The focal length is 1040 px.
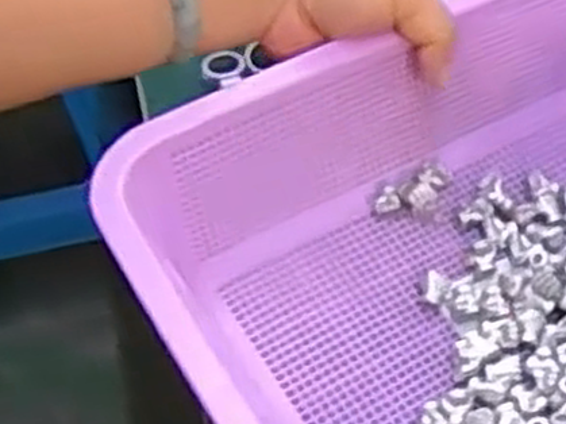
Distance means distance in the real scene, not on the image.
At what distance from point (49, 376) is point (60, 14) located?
44.69 inches

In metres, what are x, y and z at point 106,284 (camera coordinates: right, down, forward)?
(-0.237, 0.098, 1.464)

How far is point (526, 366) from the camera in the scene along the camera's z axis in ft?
1.491

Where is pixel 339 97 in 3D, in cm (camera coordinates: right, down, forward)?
(2.6, -5.3, 48.2)

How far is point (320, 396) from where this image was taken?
1.503ft

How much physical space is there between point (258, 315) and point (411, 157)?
11.4 cm

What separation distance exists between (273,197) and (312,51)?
7.3cm

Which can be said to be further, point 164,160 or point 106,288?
point 106,288

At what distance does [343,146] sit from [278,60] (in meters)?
0.059

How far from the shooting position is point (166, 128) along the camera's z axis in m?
0.445

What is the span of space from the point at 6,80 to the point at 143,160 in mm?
61

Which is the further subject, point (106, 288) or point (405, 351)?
point (106, 288)

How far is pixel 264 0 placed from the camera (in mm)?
463

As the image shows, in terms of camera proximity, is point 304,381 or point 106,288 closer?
point 304,381

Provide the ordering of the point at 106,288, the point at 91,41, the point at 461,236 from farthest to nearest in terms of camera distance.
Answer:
1. the point at 106,288
2. the point at 461,236
3. the point at 91,41

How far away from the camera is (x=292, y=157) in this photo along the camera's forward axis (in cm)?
48.9

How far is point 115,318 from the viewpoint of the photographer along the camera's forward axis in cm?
148.6

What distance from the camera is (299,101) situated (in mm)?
471

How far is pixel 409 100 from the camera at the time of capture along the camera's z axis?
50.5 cm

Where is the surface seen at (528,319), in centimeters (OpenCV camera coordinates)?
(11.2, 4.9, 46.8)

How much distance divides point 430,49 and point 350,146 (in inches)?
2.52

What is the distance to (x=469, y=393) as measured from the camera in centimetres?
44.5

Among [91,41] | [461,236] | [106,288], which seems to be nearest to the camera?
[91,41]
